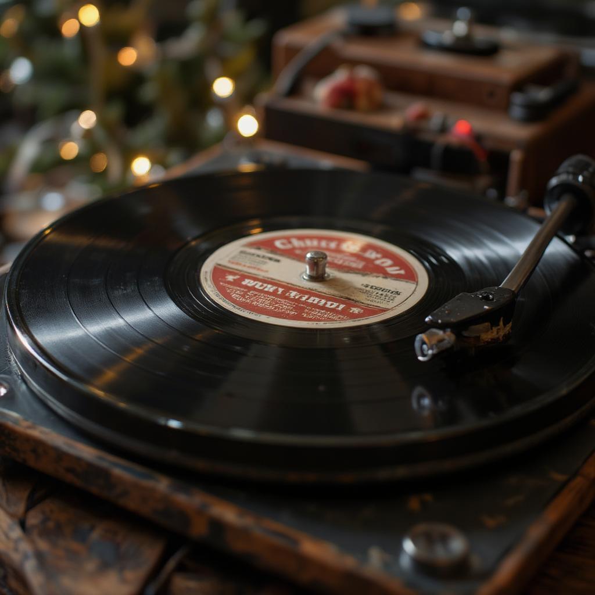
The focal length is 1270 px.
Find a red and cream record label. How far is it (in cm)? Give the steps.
Location: (314, 302)
Edges: (200, 273), (426, 282)
Size in the image = √((426 − 200)² + (282 − 273)²) = 226 px
True size ≈ 10.1 cm
Depth = focal length × true size / size in the image = 1270 × 10.1 / 226 = 56.8 cm
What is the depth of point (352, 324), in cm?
52.4
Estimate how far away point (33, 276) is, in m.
0.535
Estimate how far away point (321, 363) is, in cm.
48.8
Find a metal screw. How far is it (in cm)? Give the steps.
Location: (436, 548)
Edges: (402, 542), (468, 554)
Size in the image = √((468 − 402)² + (554 − 542)²) = 67 px
True size ≈ 2.2 cm
Depth = focal length × true size / size in the image = 1270 × 2.2 / 67 = 41.7 cm
